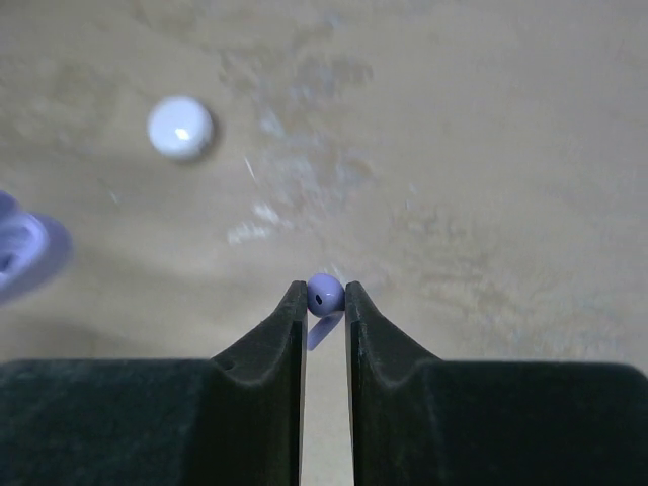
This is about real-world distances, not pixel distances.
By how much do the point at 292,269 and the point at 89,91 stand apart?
243 millimetres

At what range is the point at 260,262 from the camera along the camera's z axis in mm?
290

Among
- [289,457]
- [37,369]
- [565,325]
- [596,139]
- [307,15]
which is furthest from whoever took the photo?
[307,15]

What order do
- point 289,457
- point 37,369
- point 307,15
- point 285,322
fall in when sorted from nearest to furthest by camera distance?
point 37,369 < point 289,457 < point 285,322 < point 307,15

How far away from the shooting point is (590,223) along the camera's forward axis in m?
0.267

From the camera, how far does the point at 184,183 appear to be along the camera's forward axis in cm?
31.1

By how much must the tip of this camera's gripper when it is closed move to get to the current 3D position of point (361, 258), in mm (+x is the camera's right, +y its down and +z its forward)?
(23, -9, 132)

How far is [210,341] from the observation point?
0.928ft

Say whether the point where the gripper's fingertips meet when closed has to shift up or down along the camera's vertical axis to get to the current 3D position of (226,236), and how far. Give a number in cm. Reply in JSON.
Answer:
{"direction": "up", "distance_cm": 2.5}

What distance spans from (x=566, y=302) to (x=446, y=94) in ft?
0.560

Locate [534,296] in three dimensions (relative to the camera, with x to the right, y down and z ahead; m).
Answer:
(0.135, 0.032, 0.262)

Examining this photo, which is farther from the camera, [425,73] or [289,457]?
[425,73]

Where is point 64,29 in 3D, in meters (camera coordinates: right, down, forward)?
(-0.244, -0.200, 0.359)

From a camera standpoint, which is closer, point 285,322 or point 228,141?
point 285,322

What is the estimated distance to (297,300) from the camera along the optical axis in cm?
12.1

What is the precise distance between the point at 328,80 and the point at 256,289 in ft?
0.565

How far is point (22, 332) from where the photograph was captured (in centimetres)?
30.3

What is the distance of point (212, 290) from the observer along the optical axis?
291 millimetres

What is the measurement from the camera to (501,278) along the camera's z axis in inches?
10.50

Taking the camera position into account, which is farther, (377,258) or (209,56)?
(209,56)

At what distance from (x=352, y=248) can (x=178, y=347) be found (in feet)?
0.473

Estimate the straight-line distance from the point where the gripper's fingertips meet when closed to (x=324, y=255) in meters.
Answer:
0.136

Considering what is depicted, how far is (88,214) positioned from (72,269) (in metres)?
0.046

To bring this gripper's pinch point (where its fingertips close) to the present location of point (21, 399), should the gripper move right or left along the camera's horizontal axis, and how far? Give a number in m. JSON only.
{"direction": "left", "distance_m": 0.025}

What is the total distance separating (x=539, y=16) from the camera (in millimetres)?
303

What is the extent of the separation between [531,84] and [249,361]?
0.307 meters

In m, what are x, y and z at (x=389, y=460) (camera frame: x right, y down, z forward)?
(0.009, 0.031, 0.058)
